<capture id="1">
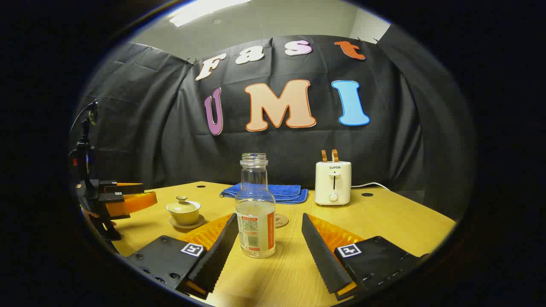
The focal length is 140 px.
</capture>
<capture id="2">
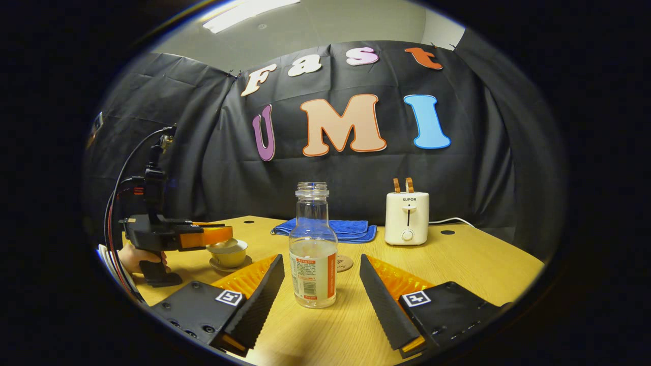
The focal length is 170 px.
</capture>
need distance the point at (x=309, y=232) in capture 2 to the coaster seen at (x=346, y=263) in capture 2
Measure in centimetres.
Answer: 20.0
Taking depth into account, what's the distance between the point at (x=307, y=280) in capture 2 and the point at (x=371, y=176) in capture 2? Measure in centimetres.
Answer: 54.7
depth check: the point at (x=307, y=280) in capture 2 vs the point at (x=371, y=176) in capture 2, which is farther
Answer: point at (x=371, y=176) in capture 2
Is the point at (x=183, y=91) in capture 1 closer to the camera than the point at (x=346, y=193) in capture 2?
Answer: no
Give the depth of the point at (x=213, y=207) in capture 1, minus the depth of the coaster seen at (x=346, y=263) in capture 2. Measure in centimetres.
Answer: 10.1
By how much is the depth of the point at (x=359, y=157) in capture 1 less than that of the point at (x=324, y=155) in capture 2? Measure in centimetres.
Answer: 14.4
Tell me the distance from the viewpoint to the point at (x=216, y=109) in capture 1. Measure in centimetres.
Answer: 79.4
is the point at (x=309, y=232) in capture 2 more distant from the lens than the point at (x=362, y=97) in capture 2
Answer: no
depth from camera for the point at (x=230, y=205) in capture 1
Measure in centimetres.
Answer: 44.1
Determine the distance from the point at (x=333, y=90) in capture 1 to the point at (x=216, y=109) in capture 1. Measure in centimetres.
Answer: 72.1
